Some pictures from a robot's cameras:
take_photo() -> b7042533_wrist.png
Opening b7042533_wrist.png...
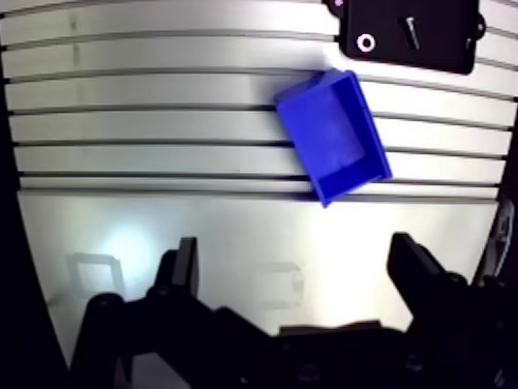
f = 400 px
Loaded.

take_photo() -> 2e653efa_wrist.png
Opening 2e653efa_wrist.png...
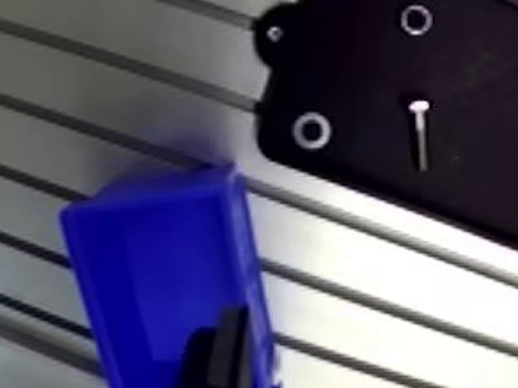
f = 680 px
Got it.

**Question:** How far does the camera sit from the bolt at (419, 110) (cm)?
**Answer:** Approximately 40.7 cm.

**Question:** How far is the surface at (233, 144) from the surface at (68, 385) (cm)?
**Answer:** The distance is about 22.5 cm.

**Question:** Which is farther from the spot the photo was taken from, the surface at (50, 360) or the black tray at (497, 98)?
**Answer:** The surface at (50, 360) is further.

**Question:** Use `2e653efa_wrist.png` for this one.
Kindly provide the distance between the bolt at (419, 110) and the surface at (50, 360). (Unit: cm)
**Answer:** Approximately 32.3 cm.

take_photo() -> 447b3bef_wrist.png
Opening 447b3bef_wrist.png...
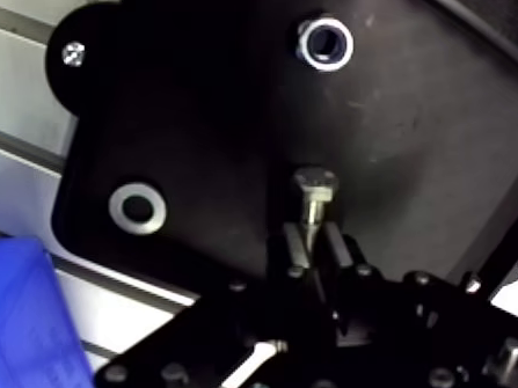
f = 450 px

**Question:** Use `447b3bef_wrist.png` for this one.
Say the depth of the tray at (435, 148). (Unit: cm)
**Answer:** Its depth is about 17.1 cm.

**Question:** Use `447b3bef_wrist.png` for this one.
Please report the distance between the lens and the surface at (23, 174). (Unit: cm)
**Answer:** About 17.1 cm from the camera.

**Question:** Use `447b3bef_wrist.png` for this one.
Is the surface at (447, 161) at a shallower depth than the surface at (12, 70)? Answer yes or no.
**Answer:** No

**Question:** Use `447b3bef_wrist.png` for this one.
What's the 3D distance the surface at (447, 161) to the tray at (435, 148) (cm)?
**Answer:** 0.9 cm

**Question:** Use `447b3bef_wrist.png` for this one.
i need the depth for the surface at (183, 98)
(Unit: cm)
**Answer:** 15.6 cm, roughly.

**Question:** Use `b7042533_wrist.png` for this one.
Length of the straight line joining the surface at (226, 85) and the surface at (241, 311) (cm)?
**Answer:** That's roughly 37.3 cm.

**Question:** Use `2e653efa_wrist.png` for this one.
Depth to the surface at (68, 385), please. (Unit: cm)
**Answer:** Approximately 49.3 cm.

